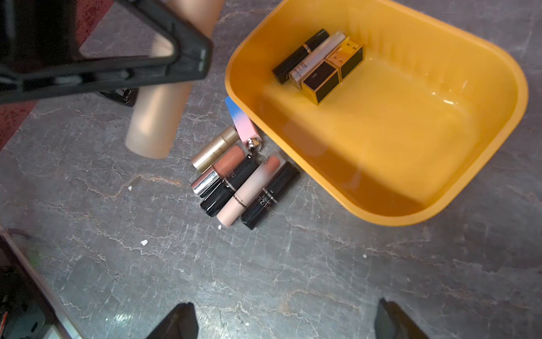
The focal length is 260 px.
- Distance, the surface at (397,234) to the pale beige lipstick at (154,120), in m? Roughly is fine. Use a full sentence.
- In the real scene, the surface at (397,234) and the pale beige lipstick at (154,120) are separated by 0.22 metres, point to point.
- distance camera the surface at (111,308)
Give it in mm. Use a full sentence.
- In camera coordinates, the surface at (111,308) has a depth of 308 millimetres.
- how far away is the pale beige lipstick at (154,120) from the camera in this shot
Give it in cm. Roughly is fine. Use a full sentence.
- From the viewpoint of this photo, the pale beige lipstick at (154,120) is 12 centimetres away.
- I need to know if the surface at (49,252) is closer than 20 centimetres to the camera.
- Nope
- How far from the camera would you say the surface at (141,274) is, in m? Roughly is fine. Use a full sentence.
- The surface at (141,274) has a depth from the camera of 0.31 metres.
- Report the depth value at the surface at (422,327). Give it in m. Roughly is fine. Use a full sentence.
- Measured from the camera, the surface at (422,327) is 0.20 metres away.
